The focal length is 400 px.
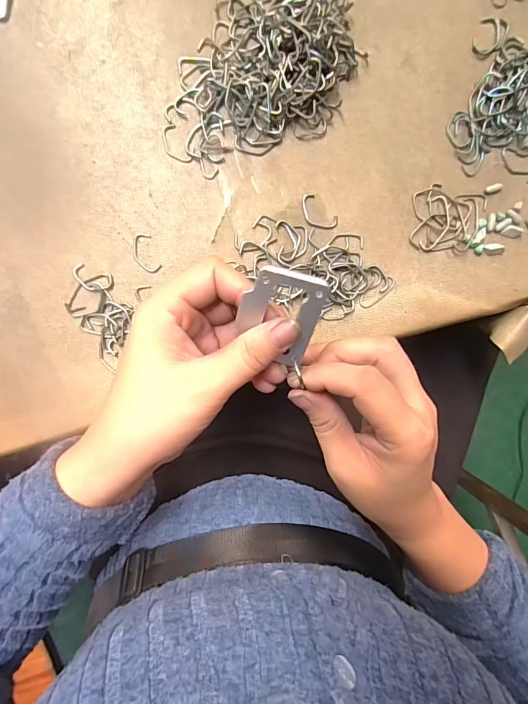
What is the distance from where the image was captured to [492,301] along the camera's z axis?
33.0 centimetres

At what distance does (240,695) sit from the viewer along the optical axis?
0.480 ft

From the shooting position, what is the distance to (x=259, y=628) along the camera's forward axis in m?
0.168

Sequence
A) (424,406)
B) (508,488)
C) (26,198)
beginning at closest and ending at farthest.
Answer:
(424,406) < (26,198) < (508,488)

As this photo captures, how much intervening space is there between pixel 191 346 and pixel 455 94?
0.298 m

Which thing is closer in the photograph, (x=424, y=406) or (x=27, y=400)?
(x=424, y=406)

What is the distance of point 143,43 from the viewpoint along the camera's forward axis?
30.2 centimetres

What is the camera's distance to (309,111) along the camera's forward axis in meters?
0.304

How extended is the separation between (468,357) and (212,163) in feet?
1.085

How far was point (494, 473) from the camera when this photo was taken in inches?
46.19

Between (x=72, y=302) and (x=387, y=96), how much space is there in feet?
0.969

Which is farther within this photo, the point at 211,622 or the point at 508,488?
the point at 508,488

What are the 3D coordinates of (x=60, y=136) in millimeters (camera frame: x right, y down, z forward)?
(-155, -164, 302)

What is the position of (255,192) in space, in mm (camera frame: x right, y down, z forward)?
(-7, -125, 312)

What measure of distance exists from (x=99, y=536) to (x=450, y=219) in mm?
334

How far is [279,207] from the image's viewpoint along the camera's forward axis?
0.314 meters

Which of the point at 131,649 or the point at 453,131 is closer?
the point at 131,649

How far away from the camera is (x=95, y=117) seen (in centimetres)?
30.4

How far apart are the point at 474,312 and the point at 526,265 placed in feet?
0.188

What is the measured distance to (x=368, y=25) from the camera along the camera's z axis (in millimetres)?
310

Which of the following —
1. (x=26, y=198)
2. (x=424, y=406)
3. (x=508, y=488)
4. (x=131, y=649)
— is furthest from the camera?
(x=508, y=488)

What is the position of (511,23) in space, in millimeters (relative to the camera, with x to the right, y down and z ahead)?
(194, -258, 311)

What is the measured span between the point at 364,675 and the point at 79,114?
386mm
